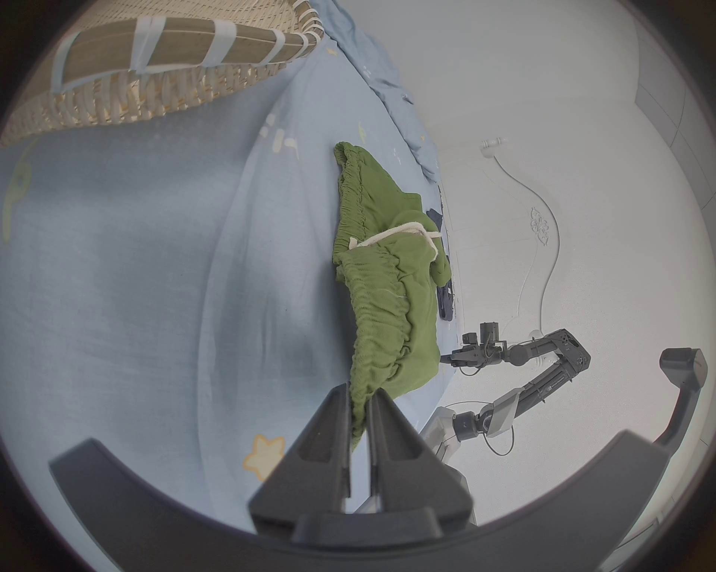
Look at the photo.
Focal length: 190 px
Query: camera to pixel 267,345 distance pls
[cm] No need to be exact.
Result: Somewhere near 12 centimeters.
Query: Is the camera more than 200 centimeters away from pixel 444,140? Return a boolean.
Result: False
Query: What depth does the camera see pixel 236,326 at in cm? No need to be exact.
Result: The depth is 10 centimeters.
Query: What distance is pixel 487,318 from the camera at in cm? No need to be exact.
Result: Roughly 89 centimeters.
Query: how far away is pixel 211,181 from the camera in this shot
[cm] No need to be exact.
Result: The depth is 9 centimeters.
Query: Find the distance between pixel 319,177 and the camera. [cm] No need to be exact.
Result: Somewhere near 18 centimeters.
